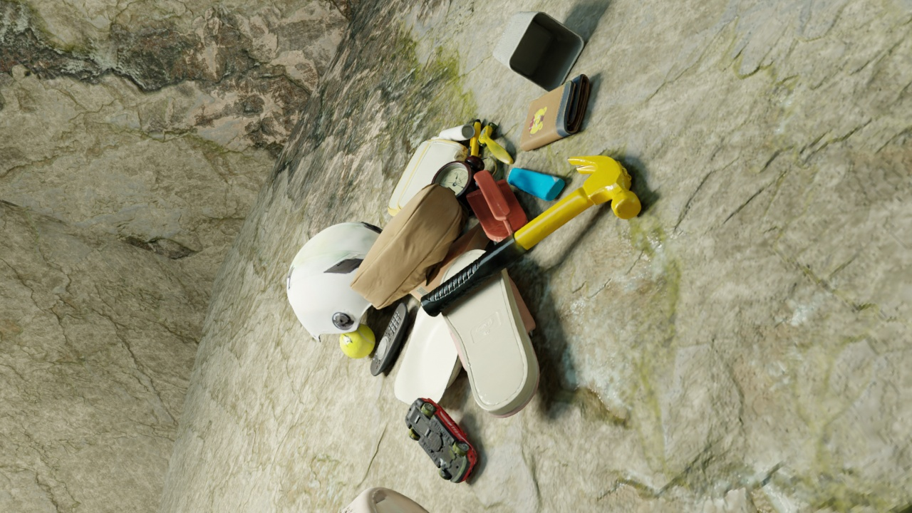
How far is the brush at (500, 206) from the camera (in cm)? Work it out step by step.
Edges: (475, 172), (511, 234)
Physical size across the view: about 9.8 cm
Apparent size = sqrt((511 - 475)^2 + (234 - 172)^2) = 72 px
Focal length: about 650 px
Distance from the camera = focal length * physical size / apparent size = 650 * 9.8 / 72 = 88.5 cm
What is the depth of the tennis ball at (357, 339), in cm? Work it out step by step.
Edges: (338, 341), (375, 341)
Physical size across the view: about 6.8 cm
Apparent size = 375 - 338 = 37 px
Distance from the camera = focal length * physical size / apparent size = 650 * 6.8 / 37 = 119.5 cm
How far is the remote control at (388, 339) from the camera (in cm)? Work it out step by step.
Edges: (406, 302), (374, 376)
Physical size across the view: about 13.7 cm
Apparent size = sqrt((406 - 374)^2 + (376 - 302)^2) = 81 px
Distance from the camera = focal length * physical size / apparent size = 650 * 13.7 / 81 = 109.9 cm
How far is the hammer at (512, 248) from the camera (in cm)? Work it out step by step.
Edges: (420, 299), (634, 192)
Physical size across the view: about 28.8 cm
Apparent size = sqrt((634 - 420)^2 + (299 - 192)^2) = 239 px
Distance from the camera = focal length * physical size / apparent size = 650 * 28.8 / 239 = 78.3 cm
